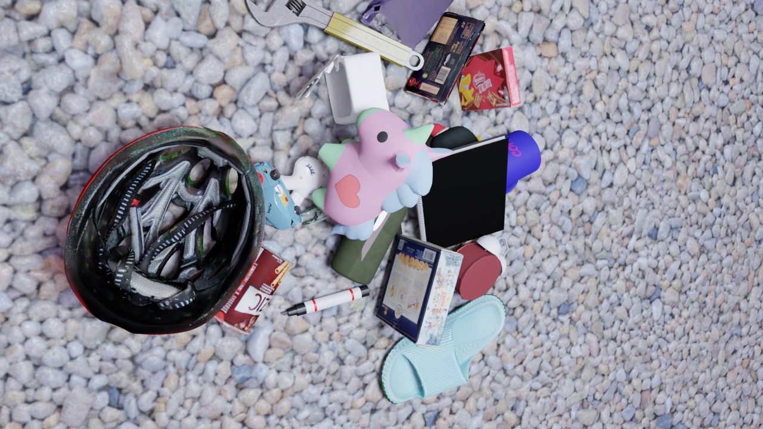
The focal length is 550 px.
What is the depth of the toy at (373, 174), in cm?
75.8
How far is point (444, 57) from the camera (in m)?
0.873
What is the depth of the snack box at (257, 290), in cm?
79.6
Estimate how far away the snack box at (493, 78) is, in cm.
87.8
